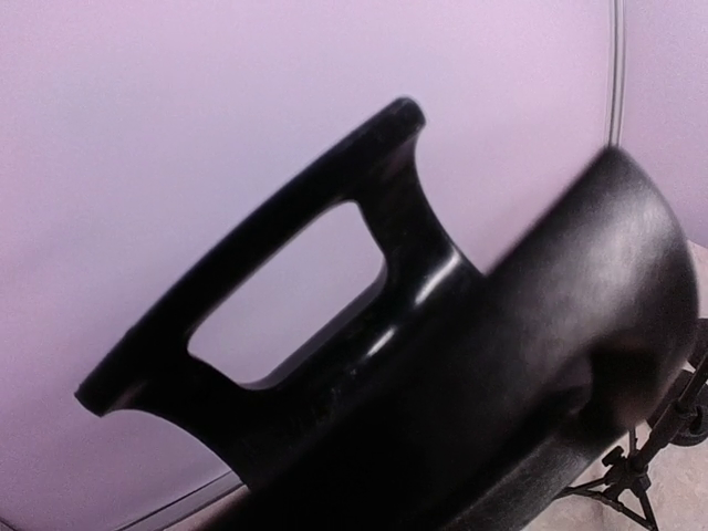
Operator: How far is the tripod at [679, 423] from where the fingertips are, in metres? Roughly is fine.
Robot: 0.25 m
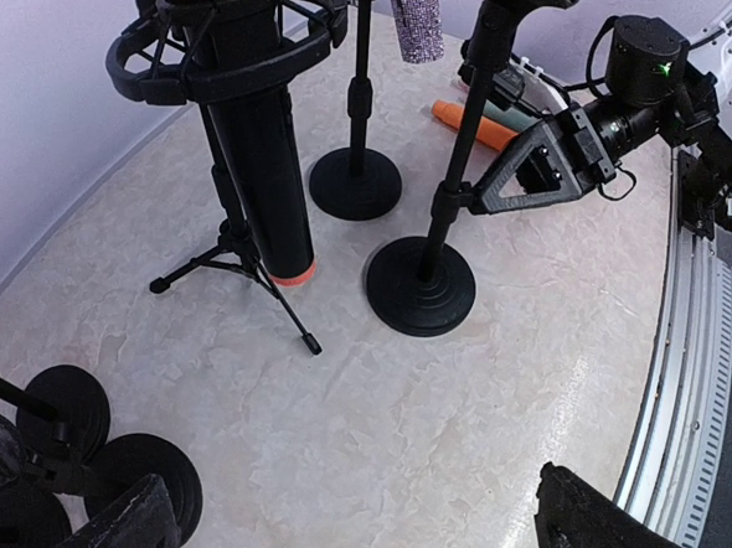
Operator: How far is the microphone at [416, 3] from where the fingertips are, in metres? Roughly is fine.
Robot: 0.33 m
